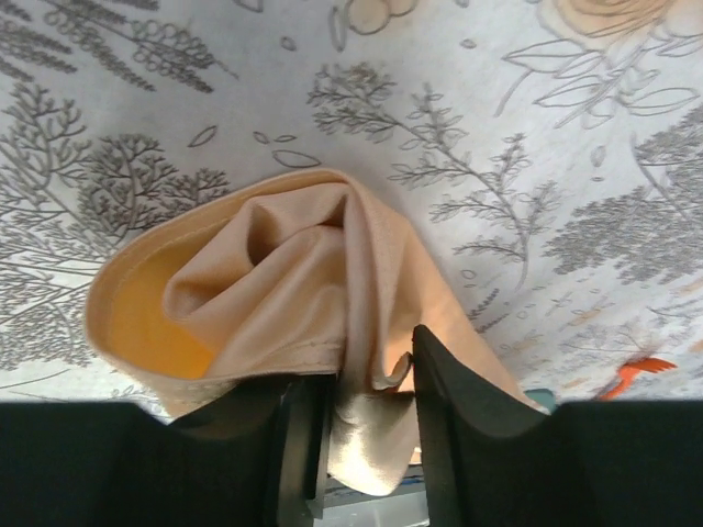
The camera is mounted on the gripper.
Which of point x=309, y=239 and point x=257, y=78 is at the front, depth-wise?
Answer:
point x=257, y=78
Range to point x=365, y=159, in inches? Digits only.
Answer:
4.5
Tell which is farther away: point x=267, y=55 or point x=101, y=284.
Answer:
point x=101, y=284
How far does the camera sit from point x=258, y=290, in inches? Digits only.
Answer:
4.4
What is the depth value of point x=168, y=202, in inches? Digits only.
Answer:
4.4
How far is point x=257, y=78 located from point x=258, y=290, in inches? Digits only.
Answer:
1.8
